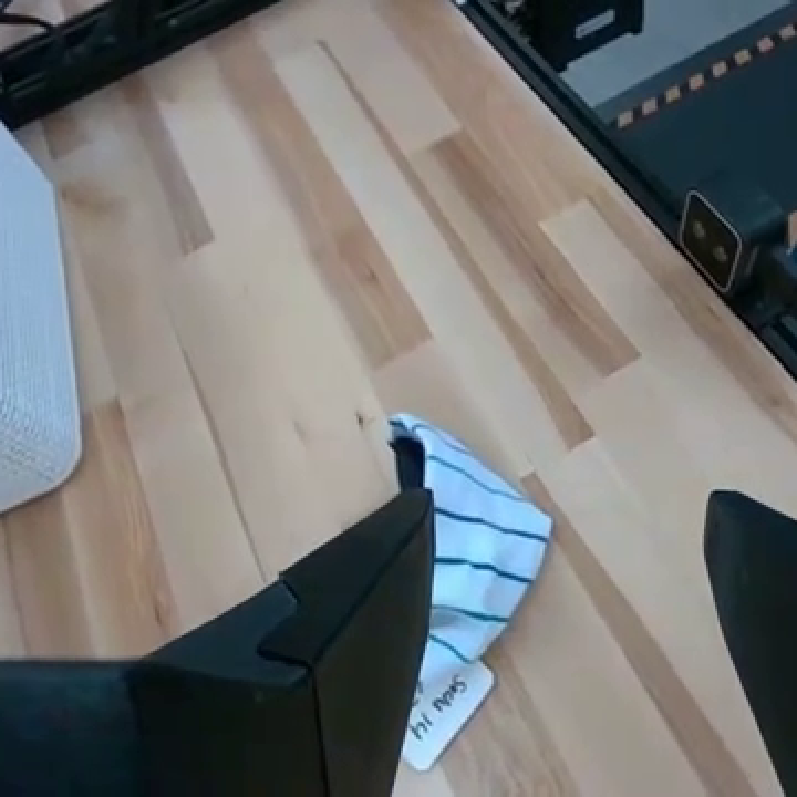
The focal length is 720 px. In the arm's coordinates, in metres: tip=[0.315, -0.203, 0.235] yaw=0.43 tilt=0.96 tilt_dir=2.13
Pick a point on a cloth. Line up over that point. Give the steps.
Cloth: at (492, 528)
Where the gripper would land: (632, 758)
Offset right in the picture ≈ -0.050 m
Offset up in the picture ≈ 0.087 m
Picture right, in the arm's axes = (cos(yaw), sin(yaw)) = (cos(0.43), sin(0.43)) = (0.909, 0.417)
Picture up, in the arm's axes = (-sin(yaw), cos(yaw)) = (-0.417, 0.909)
Move = offset right × picture right + offset up × picture up = -0.050 × (0.909, 0.417) + 0.087 × (-0.417, 0.909) = (-0.082, 0.058) m
Goal = tip + move = (0.315, -0.203) + (-0.082, 0.058) = (0.233, -0.145) m
Length of the move = √((-0.082)² + 0.058²) = 0.100 m
Lined up before moving (within 0.02 m)? 0.100 ≥ 0.02, so no
